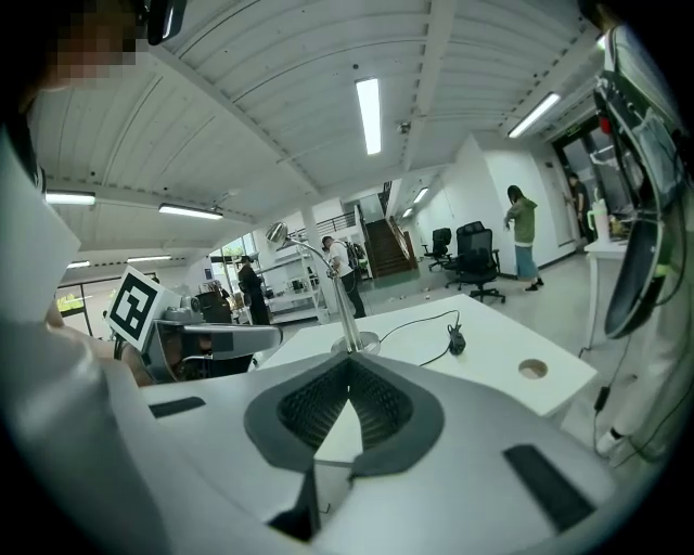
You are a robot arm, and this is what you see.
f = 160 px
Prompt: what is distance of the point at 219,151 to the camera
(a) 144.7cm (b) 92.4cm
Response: a

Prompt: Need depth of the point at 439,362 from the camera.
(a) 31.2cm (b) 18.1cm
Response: a

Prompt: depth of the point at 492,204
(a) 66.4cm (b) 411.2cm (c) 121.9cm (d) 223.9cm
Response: d

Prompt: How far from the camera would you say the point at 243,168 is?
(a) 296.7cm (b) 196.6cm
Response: b

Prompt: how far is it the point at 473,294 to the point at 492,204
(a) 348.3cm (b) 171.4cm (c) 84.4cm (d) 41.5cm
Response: b

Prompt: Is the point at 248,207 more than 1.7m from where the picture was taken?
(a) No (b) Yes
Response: b

